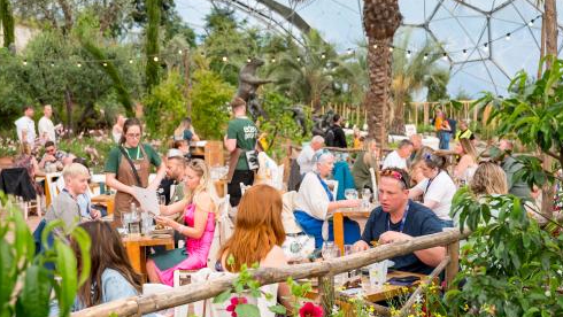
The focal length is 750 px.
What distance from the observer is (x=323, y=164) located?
7727 millimetres

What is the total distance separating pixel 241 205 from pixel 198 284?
1.41 m

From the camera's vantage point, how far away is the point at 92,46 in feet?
79.6

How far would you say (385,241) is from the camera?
210 inches

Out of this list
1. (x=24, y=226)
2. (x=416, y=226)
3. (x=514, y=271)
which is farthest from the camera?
(x=416, y=226)

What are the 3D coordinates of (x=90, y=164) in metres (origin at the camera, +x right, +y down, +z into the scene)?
(-4.28, 0.14, 16.72)

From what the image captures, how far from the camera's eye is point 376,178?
1105 centimetres

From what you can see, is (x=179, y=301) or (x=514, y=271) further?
(x=514, y=271)

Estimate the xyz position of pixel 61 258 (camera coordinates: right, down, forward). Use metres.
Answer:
(-0.38, 0.17, 1.27)

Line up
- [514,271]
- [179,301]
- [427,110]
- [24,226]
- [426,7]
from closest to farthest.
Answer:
[24,226]
[179,301]
[514,271]
[427,110]
[426,7]

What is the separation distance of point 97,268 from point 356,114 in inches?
1083

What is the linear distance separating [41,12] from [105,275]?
3832 cm

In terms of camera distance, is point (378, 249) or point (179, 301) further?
point (378, 249)

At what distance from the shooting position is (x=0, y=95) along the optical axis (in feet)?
80.6

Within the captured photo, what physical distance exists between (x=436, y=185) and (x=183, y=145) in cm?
533

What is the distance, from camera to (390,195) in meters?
5.48

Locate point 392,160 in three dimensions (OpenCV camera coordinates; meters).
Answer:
(1.55, 0.02, 10.62)

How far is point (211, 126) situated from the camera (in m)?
18.2

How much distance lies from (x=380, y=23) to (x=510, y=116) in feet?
37.8

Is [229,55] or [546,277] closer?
[546,277]

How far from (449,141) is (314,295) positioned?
48.1 feet

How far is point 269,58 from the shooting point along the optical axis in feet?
109

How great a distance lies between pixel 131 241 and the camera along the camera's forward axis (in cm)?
657
